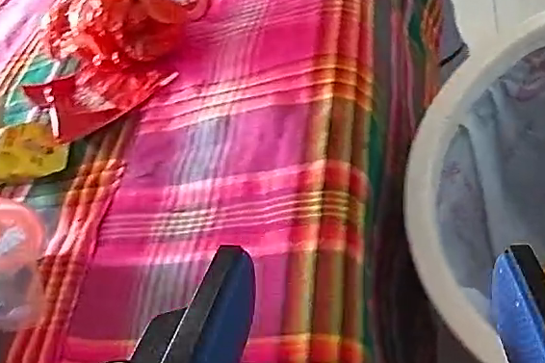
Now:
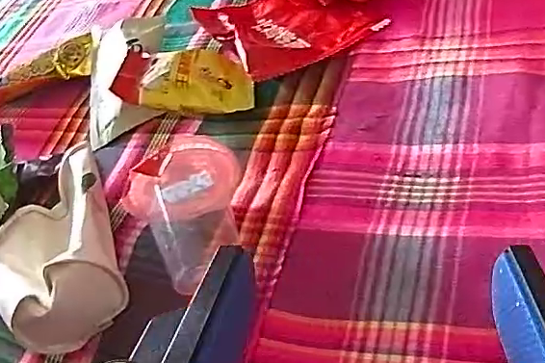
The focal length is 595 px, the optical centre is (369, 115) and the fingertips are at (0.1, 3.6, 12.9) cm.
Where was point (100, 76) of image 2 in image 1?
out of view
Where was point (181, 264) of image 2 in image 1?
[8, 308]
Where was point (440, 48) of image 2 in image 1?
[213, 93]
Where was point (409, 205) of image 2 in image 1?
[173, 237]
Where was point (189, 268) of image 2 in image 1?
[15, 310]
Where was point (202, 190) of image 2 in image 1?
[19, 243]
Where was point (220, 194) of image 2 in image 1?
[35, 246]
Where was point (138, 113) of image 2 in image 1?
out of view
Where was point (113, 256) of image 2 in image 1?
out of view
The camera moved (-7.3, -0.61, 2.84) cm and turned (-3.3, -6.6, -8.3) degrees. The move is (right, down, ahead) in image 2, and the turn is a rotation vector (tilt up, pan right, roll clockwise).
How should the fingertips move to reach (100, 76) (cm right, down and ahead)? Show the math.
Same point in image 1: out of view, so can't triangulate
Depth by eye ≈ 31.3 cm
Right of the camera ≈ -15.2 cm
Down from the camera ≈ -2.2 cm
Offset = (right, down, depth) − fingertips = (-15.2, -2.2, 31.3) − (0.1, 3.6, 12.9) = (-15.3, -5.8, 18.4) cm
If I closed now, would that point be between the fingertips? no
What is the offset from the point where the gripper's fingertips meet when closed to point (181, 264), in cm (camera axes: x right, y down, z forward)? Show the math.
Same point in image 1: (8, 308)
Lens distortion: too large to triangulate
Depth by eye ≈ 20.0 cm
Right of the camera ≈ -6.7 cm
Down from the camera ≈ 5.3 cm
Offset = (right, down, depth) − fingertips = (-6.7, 5.3, 20.0) − (0.1, 3.6, 12.9) = (-6.8, 1.7, 7.1) cm
If I closed now, would that point be between the fingertips? no
